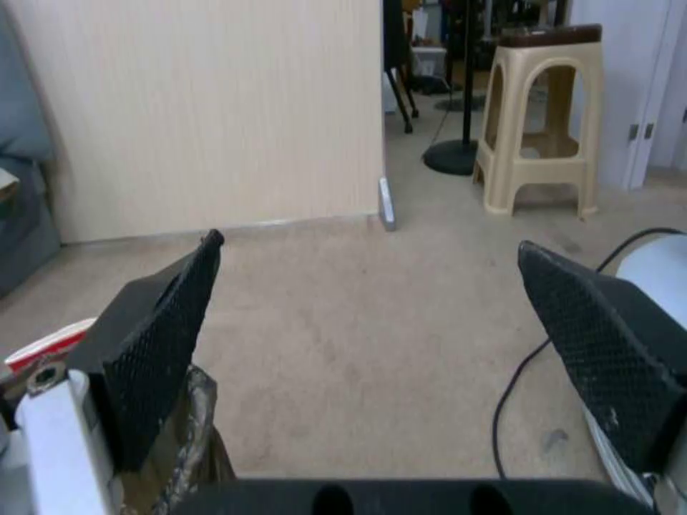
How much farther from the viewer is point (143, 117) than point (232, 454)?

~567mm

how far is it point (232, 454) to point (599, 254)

~1061mm

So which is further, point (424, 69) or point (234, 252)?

point (424, 69)

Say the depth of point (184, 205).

~1279mm

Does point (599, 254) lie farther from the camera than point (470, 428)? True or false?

true

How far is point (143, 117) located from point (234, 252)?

~460mm

